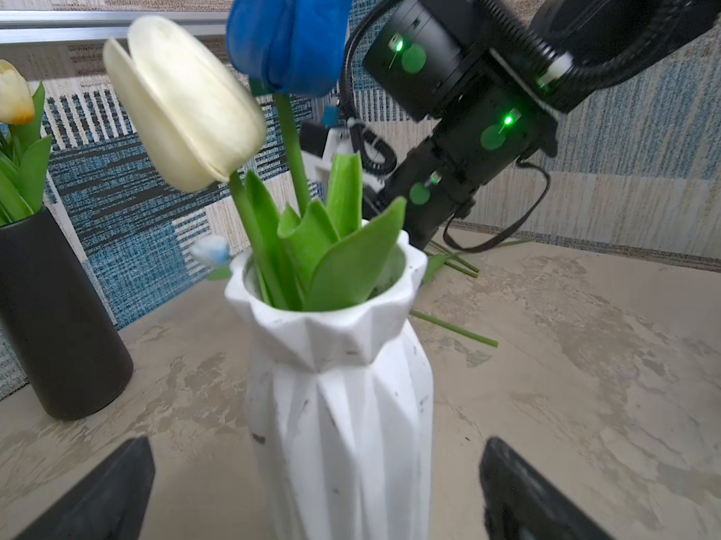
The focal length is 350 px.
[request] will need to grip the white tulip at (195, 115), how wide is it
(Unit: centimetres) Leave out the unit.
[reply] 2.8
[request] The black vase at (74, 358) — real length? (Unit: centimetres) Leave out the unit.
[reply] 20.9
[request] Tell me the distance from the camera to the white tulip at (195, 115). (Unit: centimetres) Leave out the unit.
[reply] 9.0
[request] If I'm looking through this camera, how far away is the white vase at (340, 371)? (Unit: centimetres) Leave out the unit.
[reply] 11.2
[request] How far off is the black vase at (74, 358) from the white vase at (340, 371)? (Unit: centimetres) Leave out the unit.
[reply] 37.7
